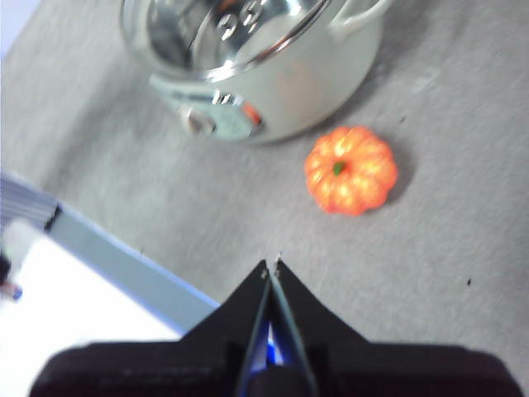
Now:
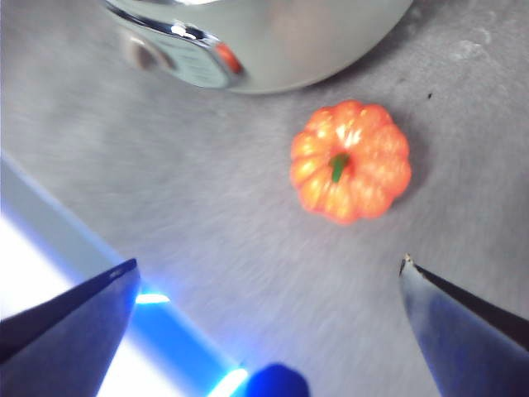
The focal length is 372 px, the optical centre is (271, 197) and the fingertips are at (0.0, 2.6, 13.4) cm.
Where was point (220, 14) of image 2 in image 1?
[242, 82]
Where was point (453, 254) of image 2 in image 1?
[446, 228]
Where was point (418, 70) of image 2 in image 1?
[390, 105]
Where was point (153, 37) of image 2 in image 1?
[200, 108]
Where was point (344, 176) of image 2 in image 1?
[345, 175]
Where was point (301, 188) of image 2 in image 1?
[315, 193]
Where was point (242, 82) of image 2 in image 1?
[263, 130]
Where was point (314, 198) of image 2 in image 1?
[326, 197]
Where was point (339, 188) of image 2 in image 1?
[343, 185]
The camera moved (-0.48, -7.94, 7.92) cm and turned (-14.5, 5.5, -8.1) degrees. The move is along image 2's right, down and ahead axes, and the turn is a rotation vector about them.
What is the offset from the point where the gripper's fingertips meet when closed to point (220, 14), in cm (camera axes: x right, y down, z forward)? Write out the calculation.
In image 1: (242, 82)
Lens distortion: small
Corrected for the turn = (242, 82) rotated by (14.5, -5.5, 8.1) degrees = (226, -41)
Disparity in y = -41 - 14 = -55 px
Pixels from centre = -41 - 197 = -238 px
Depth = (focal length × move down - pixels from centre × move ahead) / disparity = (372 × (-7.94) - (-238) × 7.92) / (-55) = (-2953.68 - (-1884.96)) / (-55) = -1068.72 / (-55) = 19.4 cm
Right of the camera = (x - centre x) × depth / focal length = (220 - 271) × 19.4 / 372 = -2.7 cm
Down from the camera = (y - centre y) × depth / focal length = (14 - 197) × 19.4 / 372 = -9.5 cm
From the fingertips = (right, down, depth) - fingertips = (-2.7, -9.5, 19.4) - (0.0, 2.6, 13.4) = (-2.7, -12.1, 6.0) cm
If I closed now, would that point be between the fingertips? no
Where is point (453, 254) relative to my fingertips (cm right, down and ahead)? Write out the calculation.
In image 1: (446, 228)
Lens distortion: small
Corrected for the turn = (446, 228) rotated by (14.5, -5.5, 8.1) degrees = (405, 155)
Disparity in y = 155 - 254 = -99 px
Pixels from centre = 155 - 197 = -42 px
Depth = (focal length × move down - pixels from centre × move ahead) / disparity = (372 × (-7.94) - (-42) × 7.92) / (-99) = (-2953.68 - (-332.64)) / (-99) = -2621.04 / (-99) = 26.5 cm
Right of the camera = (x - centre x) × depth / focal length = (453 - 271) × 26.5 / 372 = 13.0 cm
Down from the camera = (y - centre y) × depth / focal length = (254 - 197) × 26.5 / 372 = 4.1 cm
From the fingertips = (right, down, depth) - fingertips = (13.0, 4.1, 26.5) - (0.0, 2.6, 13.4) = (13.0, 1.5, 13.1) cm
If I closed now, would that point be between the fingertips? no
